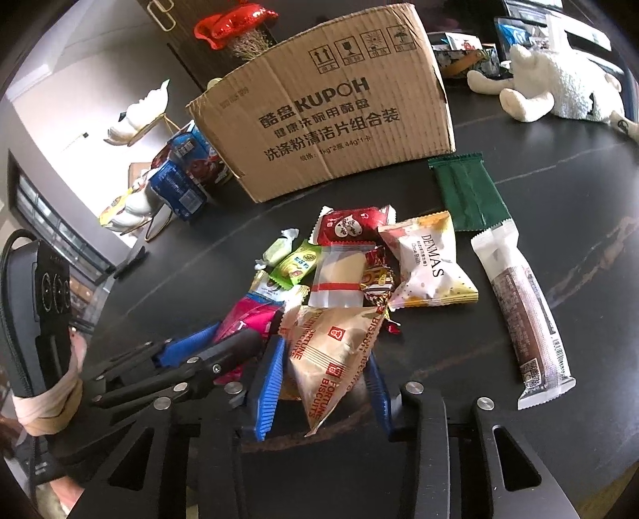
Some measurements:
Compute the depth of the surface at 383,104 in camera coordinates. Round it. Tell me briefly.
About 17 cm from the camera.
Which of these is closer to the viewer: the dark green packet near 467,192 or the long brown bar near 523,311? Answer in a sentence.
The long brown bar is closest.
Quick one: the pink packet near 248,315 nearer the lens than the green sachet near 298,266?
yes
